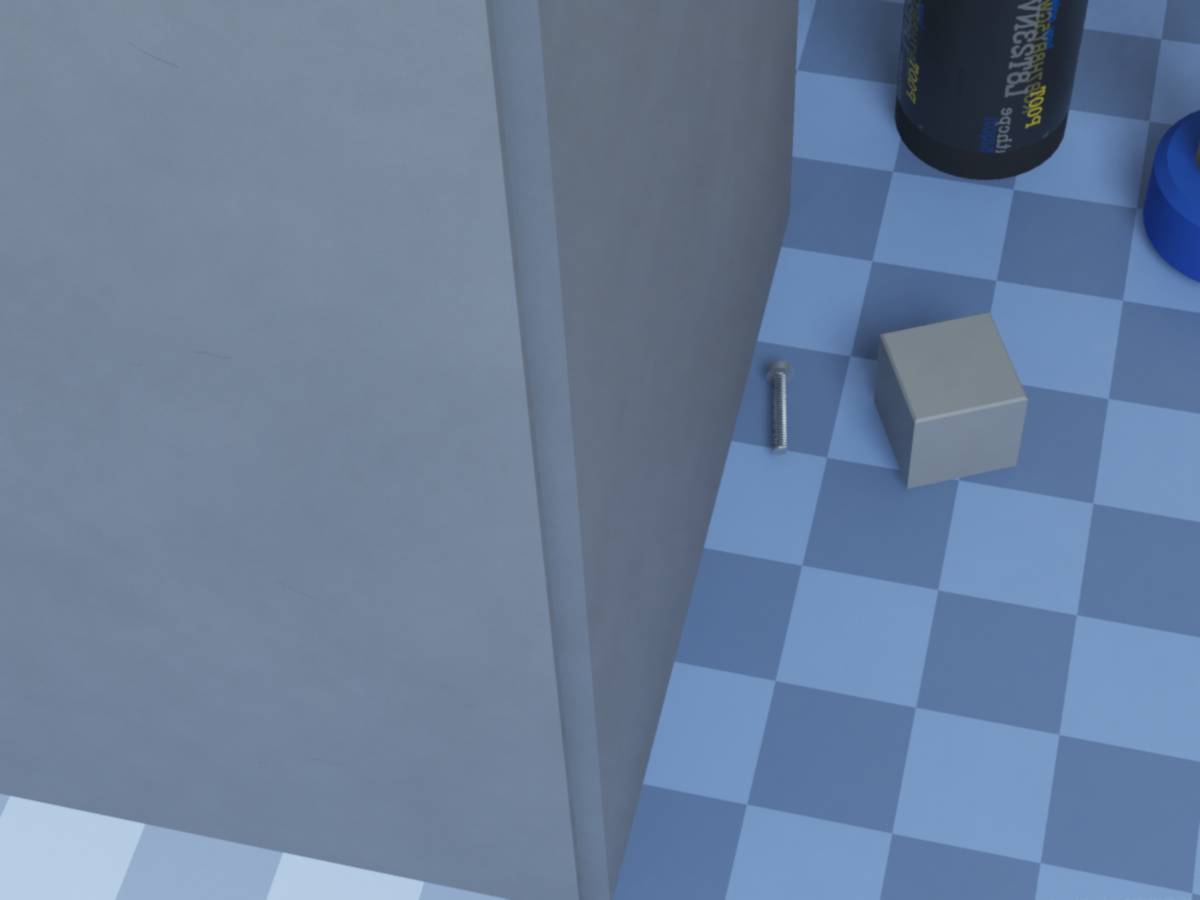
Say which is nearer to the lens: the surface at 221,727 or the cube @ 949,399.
The surface at 221,727
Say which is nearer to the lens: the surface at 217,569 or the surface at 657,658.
The surface at 217,569
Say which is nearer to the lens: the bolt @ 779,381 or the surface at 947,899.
The surface at 947,899
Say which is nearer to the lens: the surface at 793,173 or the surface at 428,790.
The surface at 428,790
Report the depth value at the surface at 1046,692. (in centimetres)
75.3 cm
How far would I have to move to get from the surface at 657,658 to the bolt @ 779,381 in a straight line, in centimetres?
14.2 cm
